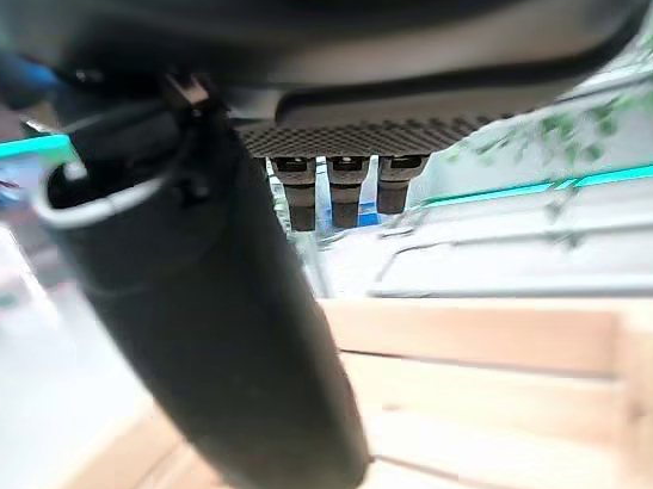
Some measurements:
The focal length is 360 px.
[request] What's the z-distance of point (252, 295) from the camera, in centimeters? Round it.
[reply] Point (252, 295) sits about 6 cm away.
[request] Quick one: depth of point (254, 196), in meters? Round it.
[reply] That's 0.06 m.
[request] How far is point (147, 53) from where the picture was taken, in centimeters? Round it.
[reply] It's 5 cm away.
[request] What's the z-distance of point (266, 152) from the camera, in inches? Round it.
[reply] That's 3 in.
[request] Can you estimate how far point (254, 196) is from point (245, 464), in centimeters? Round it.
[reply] Straight line: 7 cm.
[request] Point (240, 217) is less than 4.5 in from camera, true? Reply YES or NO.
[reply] YES
